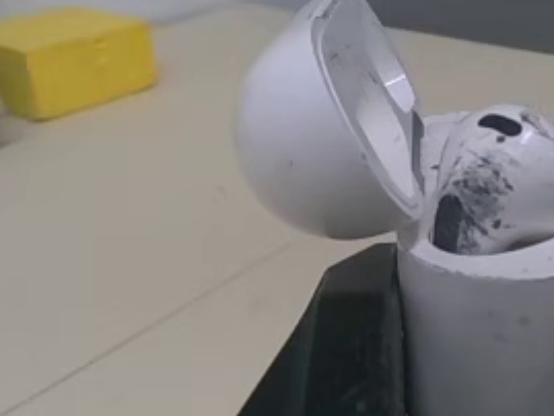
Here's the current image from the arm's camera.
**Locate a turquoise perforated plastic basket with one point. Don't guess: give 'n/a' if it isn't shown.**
n/a

**How much distance separates the camera from the point at (355, 128) (meters)? No need to be exact. Answer in a sentence.**
The camera is separated from the point at (355, 128) by 0.07 m.

**Where in the image do you see the white earbud case, and how far from the camera (in meters)? Don't guess: give 'n/a' if it isn't shown.**
(491, 326), 0.07 m

